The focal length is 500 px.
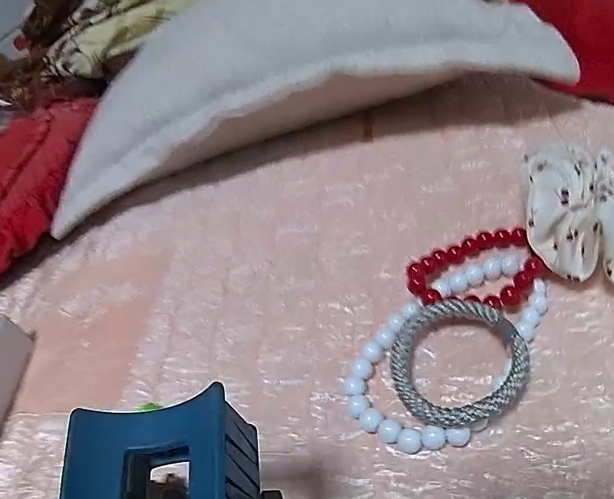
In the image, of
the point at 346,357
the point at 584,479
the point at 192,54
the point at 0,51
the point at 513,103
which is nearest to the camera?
the point at 584,479

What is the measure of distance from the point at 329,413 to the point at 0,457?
206mm

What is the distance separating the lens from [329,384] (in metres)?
0.211

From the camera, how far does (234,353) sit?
0.797ft

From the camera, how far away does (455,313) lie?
0.684 feet

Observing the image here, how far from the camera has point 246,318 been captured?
0.853 ft

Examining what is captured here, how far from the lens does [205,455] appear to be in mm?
109

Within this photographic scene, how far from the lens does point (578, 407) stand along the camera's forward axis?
16.6 centimetres

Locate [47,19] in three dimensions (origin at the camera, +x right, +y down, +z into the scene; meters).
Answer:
(-0.471, -0.495, 0.827)

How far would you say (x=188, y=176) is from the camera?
1.359ft

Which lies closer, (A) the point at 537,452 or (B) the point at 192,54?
(A) the point at 537,452

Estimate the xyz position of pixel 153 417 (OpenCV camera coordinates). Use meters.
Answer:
(-0.041, 0.044, 0.122)

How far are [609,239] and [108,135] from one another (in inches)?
14.35

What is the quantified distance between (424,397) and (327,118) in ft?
0.796

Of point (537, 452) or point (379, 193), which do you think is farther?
point (379, 193)

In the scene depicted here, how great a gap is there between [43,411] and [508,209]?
295 millimetres

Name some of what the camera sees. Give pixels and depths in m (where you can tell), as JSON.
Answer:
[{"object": "white bead bracelet", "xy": [383, 405]}, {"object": "silver mesh bangle", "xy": [460, 365]}, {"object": "cream scrunchie", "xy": [601, 212], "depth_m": 0.183}, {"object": "red bead bracelet", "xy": [456, 260]}]

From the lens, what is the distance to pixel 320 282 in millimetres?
262
